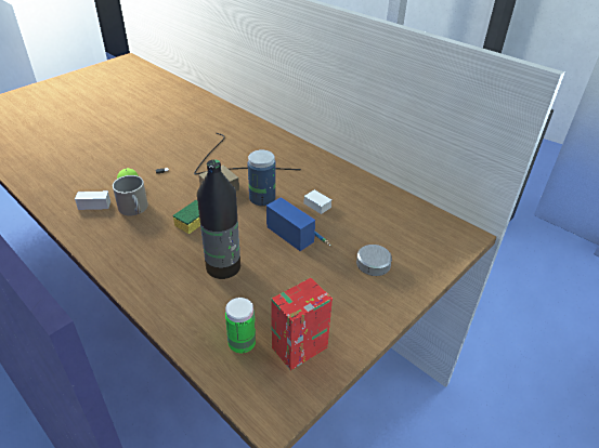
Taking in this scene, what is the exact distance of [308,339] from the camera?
1.028 meters

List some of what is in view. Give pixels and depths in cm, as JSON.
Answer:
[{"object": "bottle", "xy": [219, 223], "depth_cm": 112.8}, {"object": "block", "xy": [290, 223], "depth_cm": 129.8}, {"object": "can", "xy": [374, 260], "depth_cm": 126.0}, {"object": "jar", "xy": [262, 178], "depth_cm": 139.4}]

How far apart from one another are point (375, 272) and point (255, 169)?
0.425 metres

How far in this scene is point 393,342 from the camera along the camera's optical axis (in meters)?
1.139

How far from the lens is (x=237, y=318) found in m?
1.007

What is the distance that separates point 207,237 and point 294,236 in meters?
0.249

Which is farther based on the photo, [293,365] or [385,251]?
[385,251]

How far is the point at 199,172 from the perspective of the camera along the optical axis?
5.181 feet

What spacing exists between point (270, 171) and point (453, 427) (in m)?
1.067

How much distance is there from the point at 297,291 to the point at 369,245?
0.355 meters

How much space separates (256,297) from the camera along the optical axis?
120.4cm

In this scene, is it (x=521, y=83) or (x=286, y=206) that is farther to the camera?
(x=286, y=206)

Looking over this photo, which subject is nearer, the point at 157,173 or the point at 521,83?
the point at 521,83

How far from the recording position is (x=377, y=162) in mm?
1567

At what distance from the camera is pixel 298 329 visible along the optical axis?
0.983 m

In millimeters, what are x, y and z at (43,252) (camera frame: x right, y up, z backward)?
(-1183, -134, -2299)

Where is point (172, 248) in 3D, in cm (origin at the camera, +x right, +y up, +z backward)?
(-33.3, -6.4, -132.1)

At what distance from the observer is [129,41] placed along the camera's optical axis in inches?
89.76
